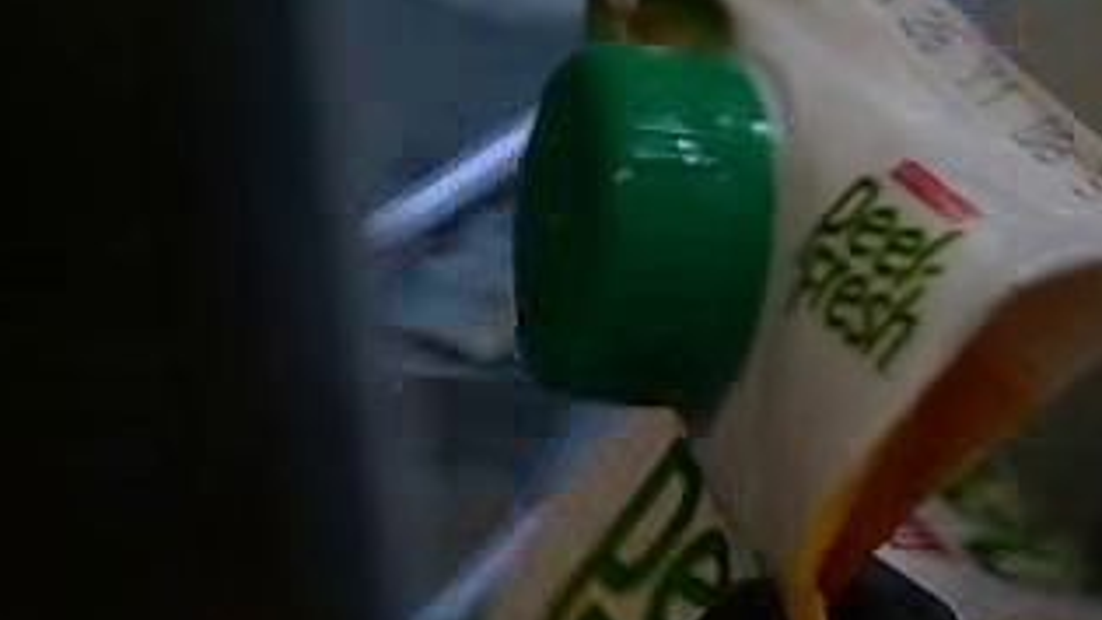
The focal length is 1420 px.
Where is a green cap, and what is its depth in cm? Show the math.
Position in the image: (648, 180)
Opposite edges: (627, 399), (662, 51)
Apparent size = √((662 − 627)² + (399 − 51)²) = 350 px
Real size ≈ 2.6 cm
Depth = focal length × real size ÷ apparent size = 1420 × 2.6 ÷ 350 = 10.5 cm
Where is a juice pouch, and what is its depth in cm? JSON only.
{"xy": [816, 232], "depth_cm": 9.7}
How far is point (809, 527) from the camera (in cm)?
9.2
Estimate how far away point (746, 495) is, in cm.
10.1
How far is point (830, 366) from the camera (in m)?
0.092
